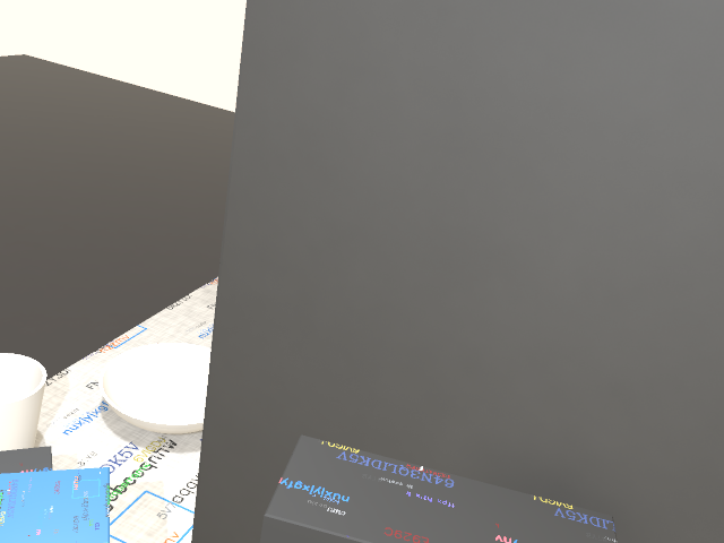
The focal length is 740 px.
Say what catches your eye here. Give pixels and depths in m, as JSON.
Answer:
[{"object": "bowl", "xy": [158, 386], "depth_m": 0.745}]

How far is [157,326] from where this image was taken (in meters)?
0.857

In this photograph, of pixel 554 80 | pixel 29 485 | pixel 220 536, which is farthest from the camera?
pixel 220 536

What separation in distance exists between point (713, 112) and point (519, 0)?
0.096 m

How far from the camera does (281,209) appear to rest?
41.5 centimetres

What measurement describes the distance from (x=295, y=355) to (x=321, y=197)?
101 mm

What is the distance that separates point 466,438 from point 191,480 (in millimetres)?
319

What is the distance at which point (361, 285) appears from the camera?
407 millimetres

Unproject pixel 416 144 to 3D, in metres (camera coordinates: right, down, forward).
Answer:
(0.027, -0.063, 0.368)

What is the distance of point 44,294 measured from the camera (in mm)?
2587

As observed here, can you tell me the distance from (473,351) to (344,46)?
170 mm

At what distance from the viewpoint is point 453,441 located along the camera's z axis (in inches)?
16.23

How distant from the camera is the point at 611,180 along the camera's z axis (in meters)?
0.333

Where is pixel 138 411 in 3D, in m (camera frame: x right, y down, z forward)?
(-0.212, 0.133, 0.703)

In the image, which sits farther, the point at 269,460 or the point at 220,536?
the point at 220,536

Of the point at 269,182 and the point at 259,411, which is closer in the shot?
the point at 269,182

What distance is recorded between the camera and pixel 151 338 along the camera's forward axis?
0.830 m

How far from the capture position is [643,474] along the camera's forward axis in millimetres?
369
